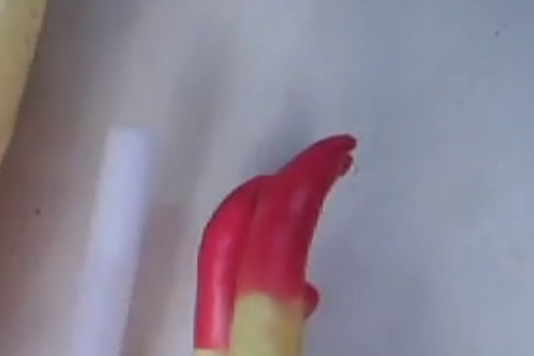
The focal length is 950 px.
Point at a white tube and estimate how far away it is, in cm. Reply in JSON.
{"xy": [122, 196], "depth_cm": 25.0}
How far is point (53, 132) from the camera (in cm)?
25.8
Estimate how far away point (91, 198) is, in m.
0.252
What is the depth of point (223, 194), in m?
0.246
